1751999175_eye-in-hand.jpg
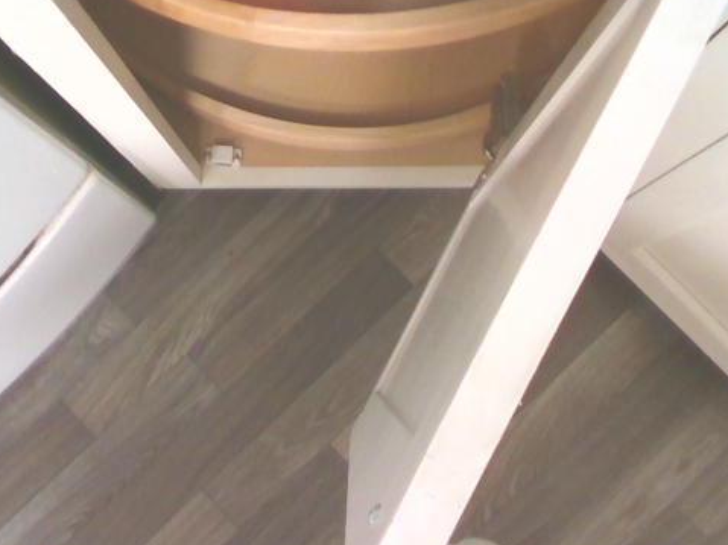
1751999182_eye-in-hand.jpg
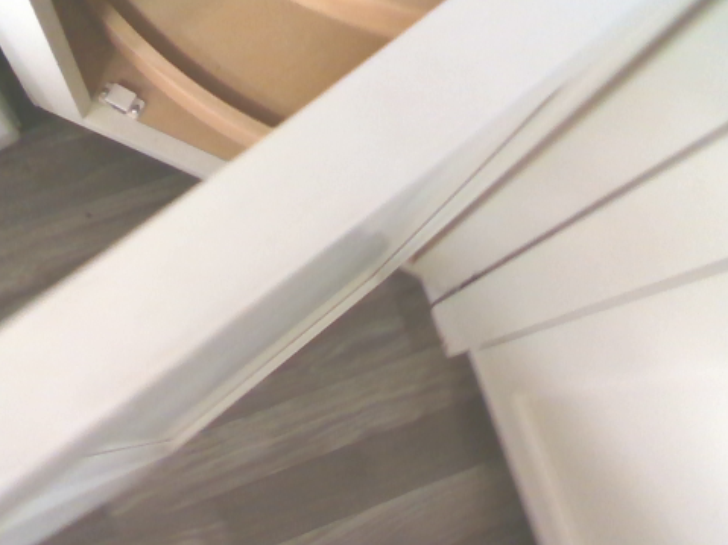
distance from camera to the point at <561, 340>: 682 millimetres
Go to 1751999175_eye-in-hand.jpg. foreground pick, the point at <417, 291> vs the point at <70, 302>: the point at <70, 302>
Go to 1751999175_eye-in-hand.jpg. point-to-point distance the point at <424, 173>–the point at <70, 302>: 401 millimetres
